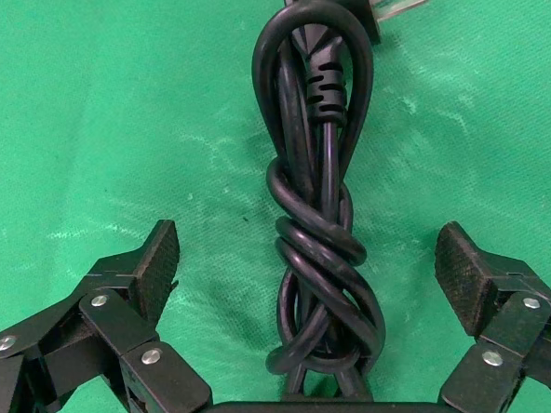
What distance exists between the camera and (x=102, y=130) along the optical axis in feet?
0.540

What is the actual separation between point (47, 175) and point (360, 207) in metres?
0.131

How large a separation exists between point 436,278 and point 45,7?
18.9 cm

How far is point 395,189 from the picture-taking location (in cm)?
15.8

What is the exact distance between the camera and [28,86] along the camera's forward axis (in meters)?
0.164

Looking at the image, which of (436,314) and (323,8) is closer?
(323,8)

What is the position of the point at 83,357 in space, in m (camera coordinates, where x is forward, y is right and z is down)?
(0.100, -0.048, 0.038)

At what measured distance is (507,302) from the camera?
10.2cm

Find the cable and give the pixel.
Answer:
(319, 236)

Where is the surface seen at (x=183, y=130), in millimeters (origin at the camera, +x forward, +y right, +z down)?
(161, -37, -31)

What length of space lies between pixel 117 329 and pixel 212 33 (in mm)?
115

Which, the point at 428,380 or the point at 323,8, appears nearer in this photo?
the point at 323,8

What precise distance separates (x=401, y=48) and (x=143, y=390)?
0.468 feet

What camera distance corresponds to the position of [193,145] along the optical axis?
161mm

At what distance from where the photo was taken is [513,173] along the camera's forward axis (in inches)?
6.01

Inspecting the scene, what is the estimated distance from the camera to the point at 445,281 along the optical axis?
144mm

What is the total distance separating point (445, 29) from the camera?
0.150m

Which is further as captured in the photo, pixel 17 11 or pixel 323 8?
pixel 17 11
